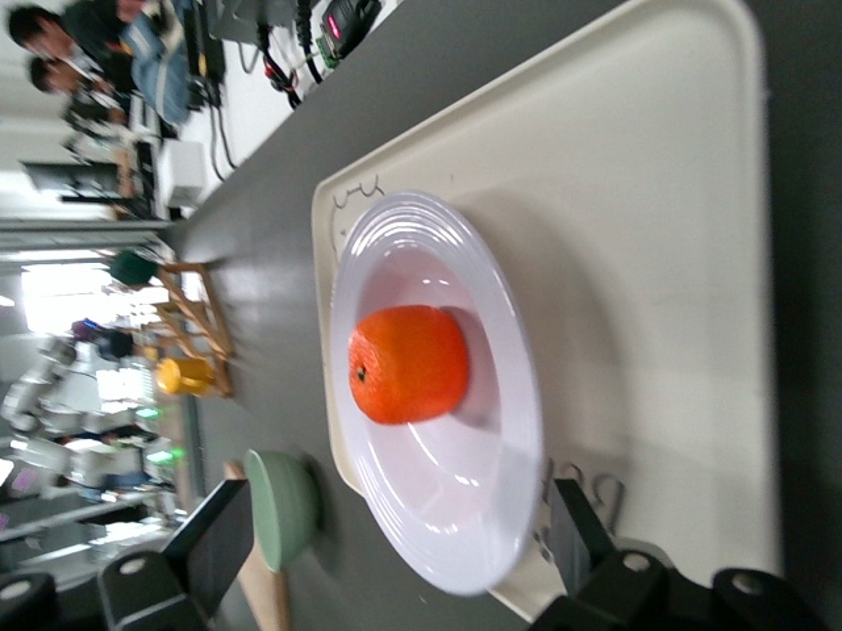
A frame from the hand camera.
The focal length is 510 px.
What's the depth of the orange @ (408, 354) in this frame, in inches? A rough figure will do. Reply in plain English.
Relative to the camera, the orange @ (408, 354) sits at a depth of 11 in.
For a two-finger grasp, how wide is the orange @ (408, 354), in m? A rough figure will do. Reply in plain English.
The physical width of the orange @ (408, 354) comes out to 0.07 m.
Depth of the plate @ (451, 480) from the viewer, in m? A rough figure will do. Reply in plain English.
The plate @ (451, 480) is at a depth of 0.33 m.
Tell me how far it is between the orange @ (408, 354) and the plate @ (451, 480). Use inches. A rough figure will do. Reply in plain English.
Going straight from the orange @ (408, 354) to the plate @ (451, 480) covers 4 in.
